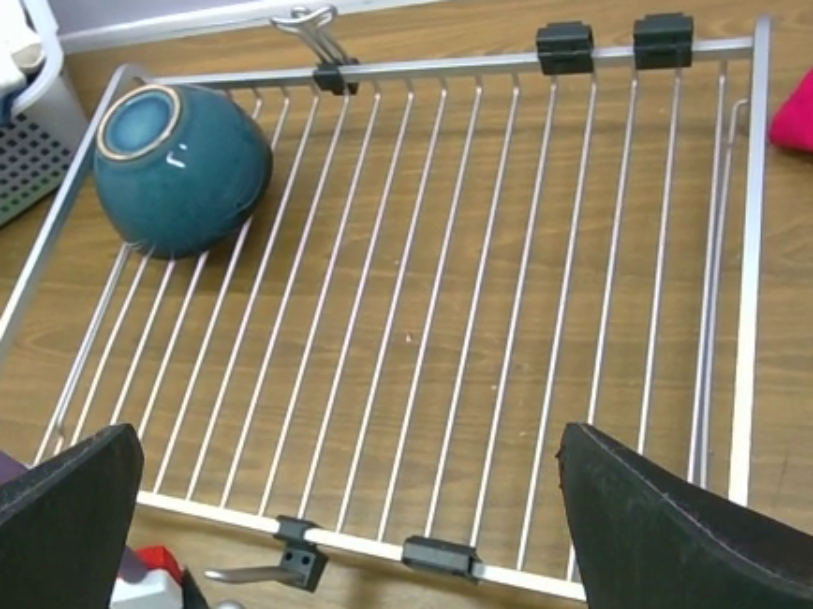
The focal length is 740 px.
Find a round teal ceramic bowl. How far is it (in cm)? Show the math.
Pixel: (180, 165)
Edges: (105, 213), (249, 117)
Size in pixels = √((249 − 105)² + (213 − 117)²) = 173 px
True size ≈ 11.2 cm
Depth = focal length × true size ÷ size in pixels = 740 × 11.2 ÷ 173 = 47.9 cm
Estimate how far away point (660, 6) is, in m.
0.514
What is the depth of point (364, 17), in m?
0.616
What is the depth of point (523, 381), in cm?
42.7
